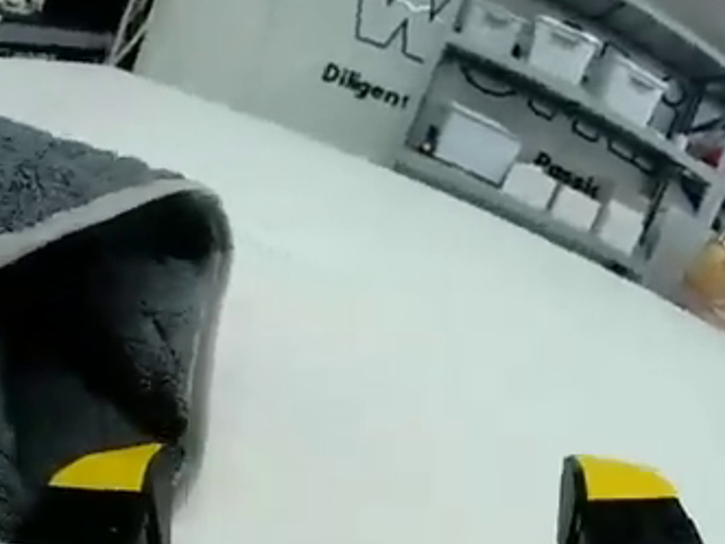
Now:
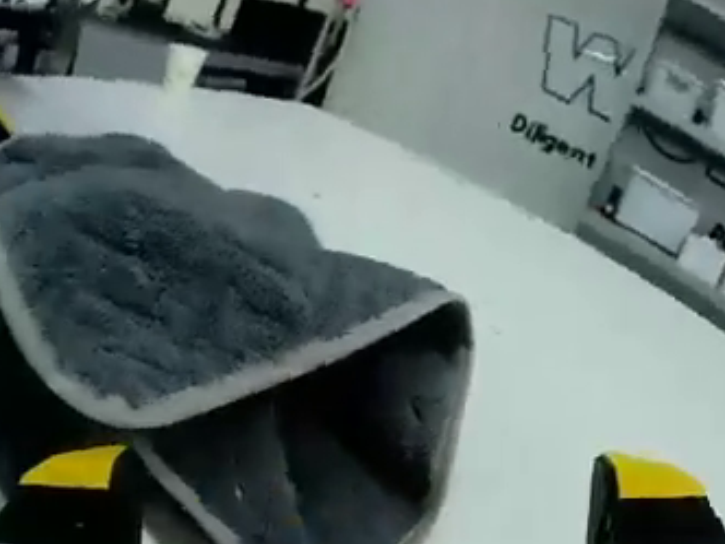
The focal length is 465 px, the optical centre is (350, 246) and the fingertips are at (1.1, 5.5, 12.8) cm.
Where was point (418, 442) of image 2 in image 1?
[157, 366]
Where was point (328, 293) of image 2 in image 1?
[19, 175]
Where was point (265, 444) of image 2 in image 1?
out of view
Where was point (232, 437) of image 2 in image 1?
out of view
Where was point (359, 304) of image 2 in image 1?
[61, 189]
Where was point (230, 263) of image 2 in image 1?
out of view
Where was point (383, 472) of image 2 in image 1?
[135, 415]
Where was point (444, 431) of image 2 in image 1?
[193, 351]
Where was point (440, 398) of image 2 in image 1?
[183, 311]
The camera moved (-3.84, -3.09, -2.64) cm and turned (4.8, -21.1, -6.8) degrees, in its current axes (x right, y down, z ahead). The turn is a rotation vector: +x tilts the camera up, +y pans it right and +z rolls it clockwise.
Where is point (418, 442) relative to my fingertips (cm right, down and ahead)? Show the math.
Match in image 1: (157, 366)
Lens distortion: too large to triangulate
Depth by eye ≈ 17.2 cm
Right of the camera ≈ 2.7 cm
Down from the camera ≈ 7.8 cm
Offset = (right, down, depth) − fingertips = (2.7, 7.8, 17.2) − (1.1, 5.5, 12.8) = (1.6, 2.3, 4.4) cm
If I closed now, would that point be between the fingertips? no
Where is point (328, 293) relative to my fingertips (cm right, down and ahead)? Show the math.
Match in image 1: (19, 175)
Lens distortion: too large to triangulate
Depth by eye ≈ 16.0 cm
Right of the camera = (x − centre x) × depth ÷ focal length = (328 − 350) × 16.0 ÷ 465 = -0.8 cm
Down from the camera = (y − centre y) × depth ÷ focal length = (293 − 246) × 16.0 ÷ 465 = 1.6 cm
Offset = (right, down, depth) − fingertips = (-0.8, 1.6, 16.0) − (1.1, 5.5, 12.8) = (-1.9, -3.9, 3.2) cm
If I closed now, would that point be between the fingertips? no
